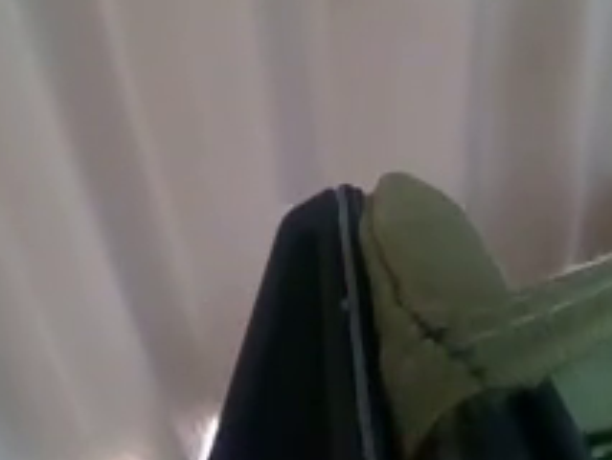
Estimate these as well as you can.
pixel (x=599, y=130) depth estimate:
112.5 cm
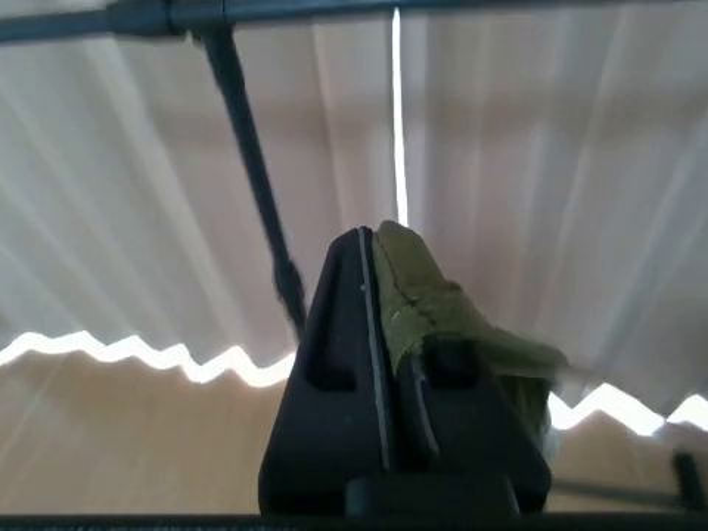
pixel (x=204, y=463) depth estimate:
120.2 cm
